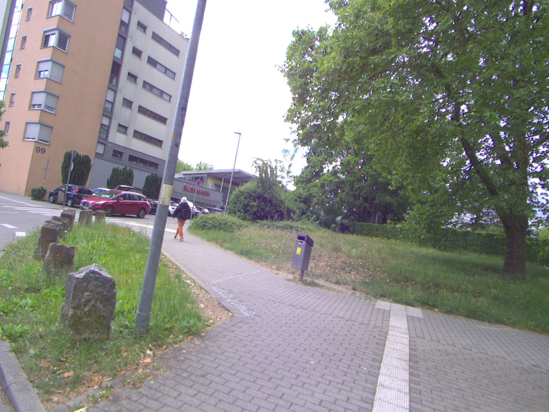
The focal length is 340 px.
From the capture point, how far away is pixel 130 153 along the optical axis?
3751 centimetres

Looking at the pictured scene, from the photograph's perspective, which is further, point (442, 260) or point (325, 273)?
point (442, 260)

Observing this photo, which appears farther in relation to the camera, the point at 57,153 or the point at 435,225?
the point at 57,153

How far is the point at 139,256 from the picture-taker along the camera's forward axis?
722 cm

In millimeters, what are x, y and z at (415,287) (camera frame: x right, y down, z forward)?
(3862, 2147, 9299)

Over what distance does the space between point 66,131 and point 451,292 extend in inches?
1339

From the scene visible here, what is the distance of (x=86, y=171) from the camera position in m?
27.5

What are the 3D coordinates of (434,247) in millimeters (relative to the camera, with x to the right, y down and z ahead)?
(10674, 2662, 22643)

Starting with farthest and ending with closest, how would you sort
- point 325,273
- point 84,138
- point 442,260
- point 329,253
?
point 84,138
point 442,260
point 329,253
point 325,273

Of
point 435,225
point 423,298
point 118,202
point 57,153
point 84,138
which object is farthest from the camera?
point 84,138

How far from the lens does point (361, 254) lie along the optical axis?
531 inches

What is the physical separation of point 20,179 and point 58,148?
4.08m

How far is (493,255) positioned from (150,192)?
100 feet

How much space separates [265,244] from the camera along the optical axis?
46.6 ft

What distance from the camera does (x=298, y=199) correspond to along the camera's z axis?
1213 inches

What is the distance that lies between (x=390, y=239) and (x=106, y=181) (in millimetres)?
28583

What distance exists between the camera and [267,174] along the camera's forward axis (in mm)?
23888

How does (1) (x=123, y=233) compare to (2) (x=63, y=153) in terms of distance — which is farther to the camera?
(2) (x=63, y=153)

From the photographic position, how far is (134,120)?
37394mm

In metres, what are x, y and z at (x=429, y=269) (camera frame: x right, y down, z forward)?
(5.25, 2.09, 11.54)

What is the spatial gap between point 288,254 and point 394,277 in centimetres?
407

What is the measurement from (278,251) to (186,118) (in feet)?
32.0

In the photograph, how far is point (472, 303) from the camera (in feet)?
25.2
